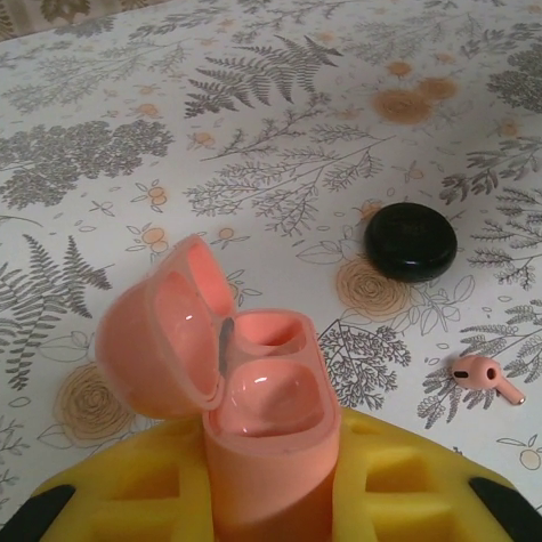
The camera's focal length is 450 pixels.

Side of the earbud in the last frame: right.
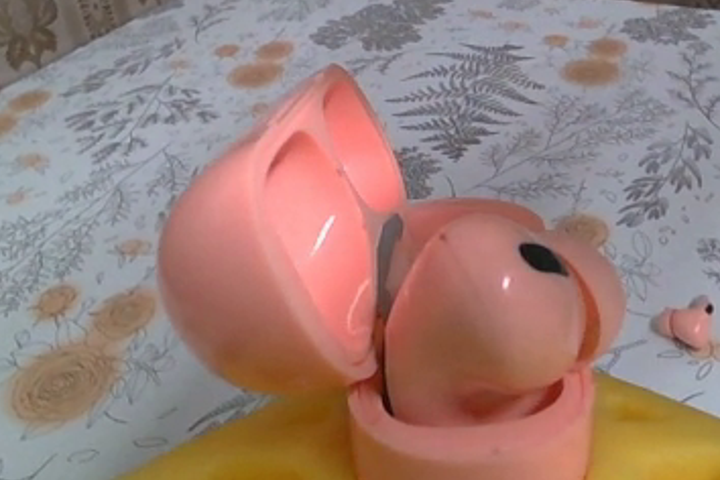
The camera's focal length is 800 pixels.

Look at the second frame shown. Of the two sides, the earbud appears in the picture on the right.
